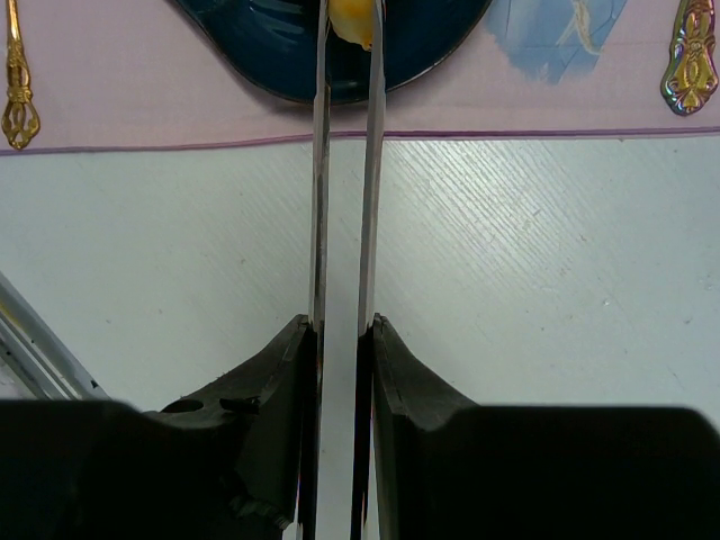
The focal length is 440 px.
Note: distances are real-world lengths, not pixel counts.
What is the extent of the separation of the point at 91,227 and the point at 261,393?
259mm

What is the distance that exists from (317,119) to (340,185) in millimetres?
39

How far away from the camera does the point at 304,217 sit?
26.8cm

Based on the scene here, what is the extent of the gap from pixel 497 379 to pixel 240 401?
22.1 cm

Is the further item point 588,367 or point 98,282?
point 98,282

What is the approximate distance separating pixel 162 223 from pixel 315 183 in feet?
0.333

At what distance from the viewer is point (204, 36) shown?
258mm

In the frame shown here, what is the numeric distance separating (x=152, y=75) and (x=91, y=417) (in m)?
0.286

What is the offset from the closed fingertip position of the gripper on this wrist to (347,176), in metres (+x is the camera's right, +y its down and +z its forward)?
(-0.002, -0.076, 0.112)

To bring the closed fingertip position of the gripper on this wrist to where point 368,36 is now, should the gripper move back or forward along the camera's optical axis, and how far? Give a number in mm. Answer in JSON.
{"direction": "forward", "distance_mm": 38}

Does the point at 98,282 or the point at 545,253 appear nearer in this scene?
the point at 545,253

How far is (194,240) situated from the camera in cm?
27.7

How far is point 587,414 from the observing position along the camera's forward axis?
0.034 m

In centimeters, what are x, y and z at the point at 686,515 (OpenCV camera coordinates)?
(2.2, 1.6, 2.9)

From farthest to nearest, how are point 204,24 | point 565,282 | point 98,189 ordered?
point 98,189 → point 565,282 → point 204,24

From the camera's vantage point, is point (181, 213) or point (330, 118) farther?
point (181, 213)

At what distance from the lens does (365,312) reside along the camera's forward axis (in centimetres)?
25.9

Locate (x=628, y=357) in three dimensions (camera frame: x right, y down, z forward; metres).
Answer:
(0.158, 0.048, 0.258)

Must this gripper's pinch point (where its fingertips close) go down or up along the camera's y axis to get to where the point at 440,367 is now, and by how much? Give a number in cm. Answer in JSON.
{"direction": "down", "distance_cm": 3.9}

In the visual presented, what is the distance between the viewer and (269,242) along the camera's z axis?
272 mm

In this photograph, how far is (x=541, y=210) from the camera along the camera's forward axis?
0.253m

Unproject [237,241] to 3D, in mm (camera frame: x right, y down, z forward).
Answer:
(-76, -22, 274)

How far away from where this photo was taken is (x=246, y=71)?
23.2cm

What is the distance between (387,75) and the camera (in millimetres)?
222

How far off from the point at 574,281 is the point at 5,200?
364mm

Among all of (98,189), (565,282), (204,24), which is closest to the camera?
(204,24)

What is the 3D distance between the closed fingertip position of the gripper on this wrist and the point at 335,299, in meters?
0.123
